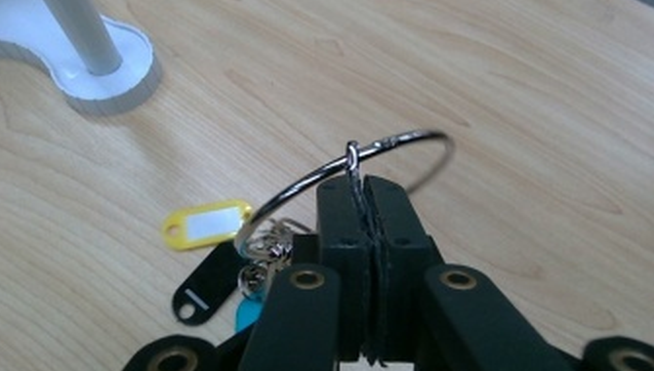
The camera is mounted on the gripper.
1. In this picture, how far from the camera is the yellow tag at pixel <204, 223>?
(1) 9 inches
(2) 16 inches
1
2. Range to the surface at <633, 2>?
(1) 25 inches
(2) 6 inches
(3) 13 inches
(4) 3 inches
3
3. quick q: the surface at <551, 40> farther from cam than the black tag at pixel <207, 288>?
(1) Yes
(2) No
1
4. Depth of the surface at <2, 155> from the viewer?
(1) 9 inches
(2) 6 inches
1
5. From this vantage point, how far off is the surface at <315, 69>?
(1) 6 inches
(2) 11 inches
2
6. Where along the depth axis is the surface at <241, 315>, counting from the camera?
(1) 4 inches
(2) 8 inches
2
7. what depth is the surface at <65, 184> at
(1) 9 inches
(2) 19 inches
1
